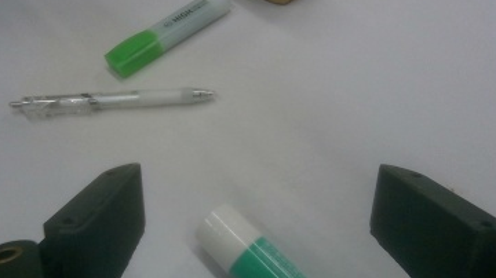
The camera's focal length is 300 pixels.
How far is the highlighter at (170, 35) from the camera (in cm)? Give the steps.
True span ≈ 2.2 cm
Edges: (161, 21), (176, 44)
Span in pixels = √((176 − 161)² + (44 − 21)²) = 27 px
Distance from the camera = focal length × true span ÷ span in pixels = 300 × 2.2 ÷ 27 = 24.4 cm
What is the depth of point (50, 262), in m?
0.062
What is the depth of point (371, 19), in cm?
26.3
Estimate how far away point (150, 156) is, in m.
0.199
